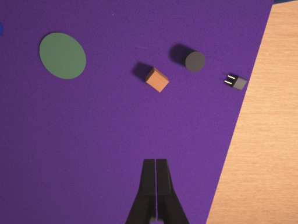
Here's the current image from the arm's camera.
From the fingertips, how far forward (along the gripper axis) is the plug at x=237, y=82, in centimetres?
About 27.5 cm.
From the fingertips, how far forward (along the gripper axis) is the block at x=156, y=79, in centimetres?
About 25.0 cm.
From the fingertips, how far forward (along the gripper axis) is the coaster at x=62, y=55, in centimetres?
About 27.2 cm.
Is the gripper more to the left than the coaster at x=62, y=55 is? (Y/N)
N.
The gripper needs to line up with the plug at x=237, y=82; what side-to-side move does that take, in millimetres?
Right by 190 mm.
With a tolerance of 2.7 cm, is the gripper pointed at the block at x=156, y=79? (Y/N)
Y.
